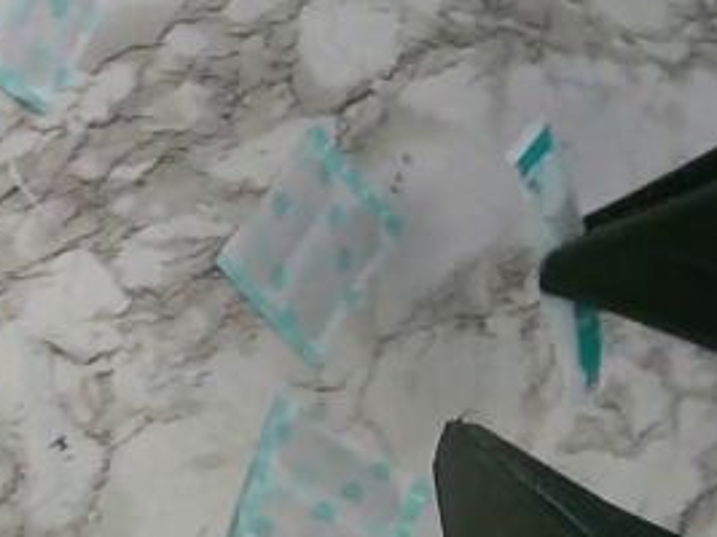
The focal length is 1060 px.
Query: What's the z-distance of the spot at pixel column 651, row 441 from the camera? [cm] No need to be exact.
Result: around 59 centimeters
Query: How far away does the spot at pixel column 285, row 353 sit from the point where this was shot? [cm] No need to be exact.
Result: around 44 centimeters
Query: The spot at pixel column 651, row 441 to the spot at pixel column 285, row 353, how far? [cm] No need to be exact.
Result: around 25 centimeters
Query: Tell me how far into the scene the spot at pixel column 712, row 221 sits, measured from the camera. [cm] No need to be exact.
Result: around 34 centimeters
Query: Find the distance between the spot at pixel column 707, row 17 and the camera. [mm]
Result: around 727 millimeters
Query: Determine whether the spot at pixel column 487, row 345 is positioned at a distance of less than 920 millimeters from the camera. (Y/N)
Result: Y
